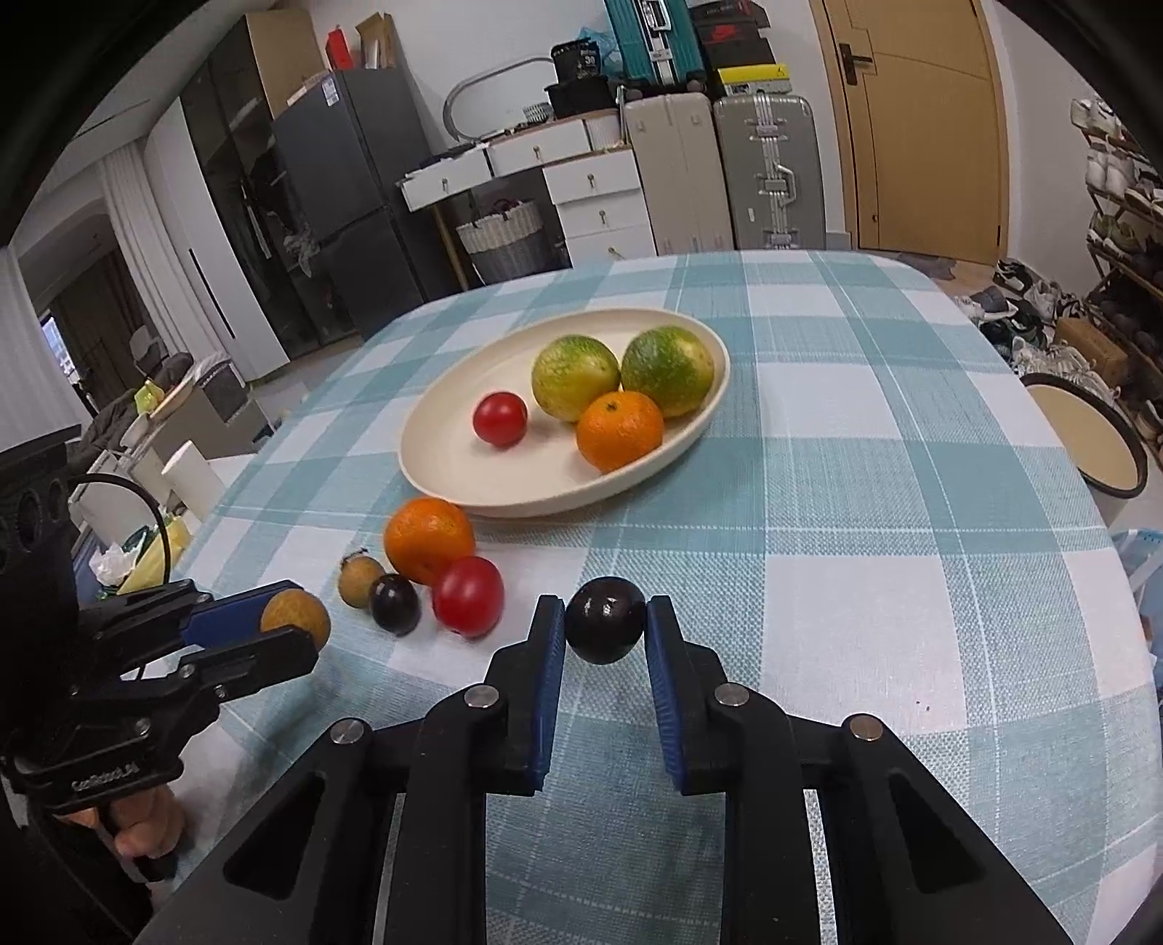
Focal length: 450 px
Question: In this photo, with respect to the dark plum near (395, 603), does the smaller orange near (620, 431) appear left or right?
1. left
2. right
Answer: 2

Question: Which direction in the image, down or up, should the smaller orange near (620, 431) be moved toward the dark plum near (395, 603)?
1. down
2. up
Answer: 1

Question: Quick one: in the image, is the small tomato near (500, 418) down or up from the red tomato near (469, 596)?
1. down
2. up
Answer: 2

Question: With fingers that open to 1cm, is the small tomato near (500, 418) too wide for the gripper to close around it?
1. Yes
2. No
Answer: 1

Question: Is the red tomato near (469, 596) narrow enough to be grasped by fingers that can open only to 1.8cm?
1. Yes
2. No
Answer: 2

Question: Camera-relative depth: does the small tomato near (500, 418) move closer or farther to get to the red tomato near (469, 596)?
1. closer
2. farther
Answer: 1

